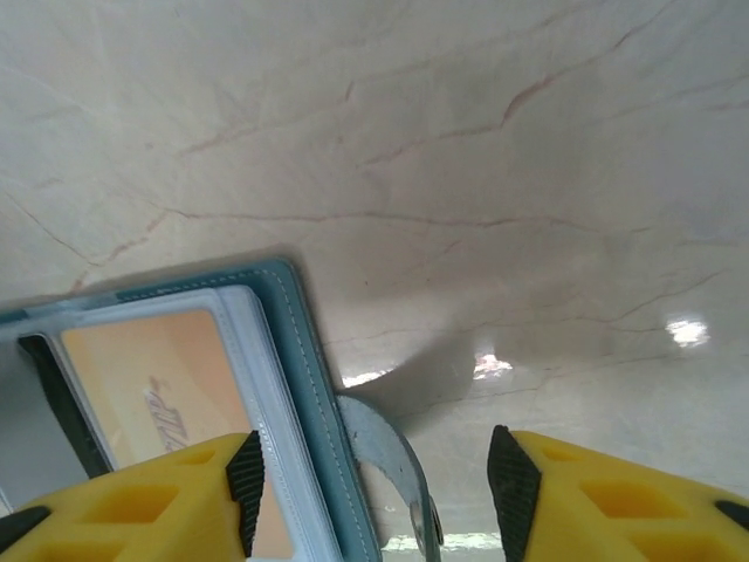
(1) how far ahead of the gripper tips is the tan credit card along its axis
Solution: about 47 mm
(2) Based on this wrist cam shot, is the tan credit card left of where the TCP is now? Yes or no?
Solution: yes
